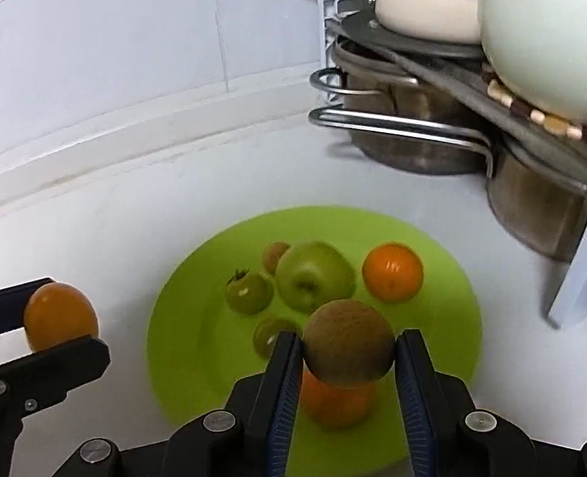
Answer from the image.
the brown kiwi at [348, 340] to the green plate at [450, 305] dist: 177 mm
the brown kiwi at [348, 340] z-depth: 112 mm
how much farther the green plate at [450, 305] is than point [427, 401]: 179 mm
farther one between the orange at [59, 314] and point [364, 172]: point [364, 172]
point [213, 395] distance to camera: 242 mm
